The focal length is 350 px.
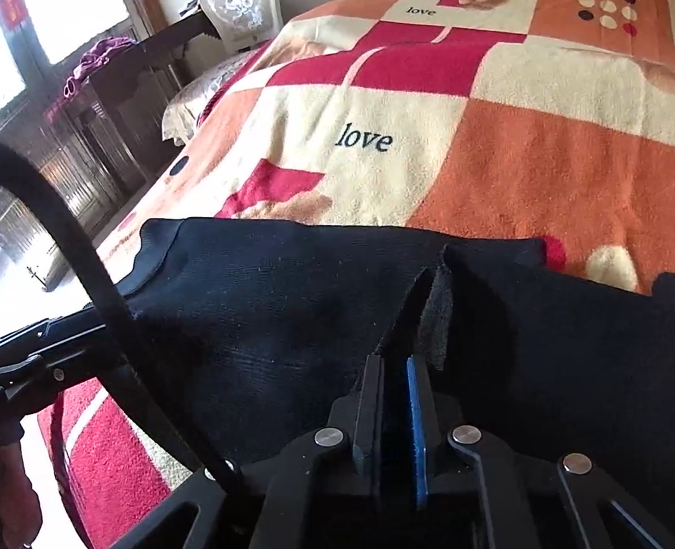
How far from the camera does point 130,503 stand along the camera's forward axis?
5.86 inches

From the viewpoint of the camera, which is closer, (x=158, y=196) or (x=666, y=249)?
(x=666, y=249)

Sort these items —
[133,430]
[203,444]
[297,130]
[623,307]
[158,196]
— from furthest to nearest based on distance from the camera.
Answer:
[158,196], [297,130], [133,430], [623,307], [203,444]

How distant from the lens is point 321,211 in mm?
252

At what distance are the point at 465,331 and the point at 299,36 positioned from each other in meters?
0.678

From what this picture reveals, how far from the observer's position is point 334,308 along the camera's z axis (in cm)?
16.0

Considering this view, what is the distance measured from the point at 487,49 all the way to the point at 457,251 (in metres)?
0.228

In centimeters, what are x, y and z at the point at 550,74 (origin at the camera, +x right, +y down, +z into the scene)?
(15.9, -15.9, 20.6)

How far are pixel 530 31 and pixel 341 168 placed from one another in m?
0.410

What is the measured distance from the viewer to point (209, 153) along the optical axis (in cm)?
40.0

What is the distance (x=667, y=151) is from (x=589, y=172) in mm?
67

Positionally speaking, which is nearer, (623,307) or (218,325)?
(623,307)

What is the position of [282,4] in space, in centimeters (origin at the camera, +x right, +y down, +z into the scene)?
(-30.2, -122.5, 126.3)

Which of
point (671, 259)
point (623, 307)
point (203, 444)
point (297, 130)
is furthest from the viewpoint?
point (297, 130)

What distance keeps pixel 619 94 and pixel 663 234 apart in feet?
0.378

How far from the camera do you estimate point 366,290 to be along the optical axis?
0.523ft

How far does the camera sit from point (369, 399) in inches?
3.53

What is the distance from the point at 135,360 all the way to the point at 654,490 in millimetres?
152

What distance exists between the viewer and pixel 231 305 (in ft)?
0.612

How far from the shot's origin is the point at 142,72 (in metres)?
1.243

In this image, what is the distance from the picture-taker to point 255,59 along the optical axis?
2.147ft

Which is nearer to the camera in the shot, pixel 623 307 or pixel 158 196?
pixel 623 307

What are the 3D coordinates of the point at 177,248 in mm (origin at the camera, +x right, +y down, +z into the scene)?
(-123, -19, 251)
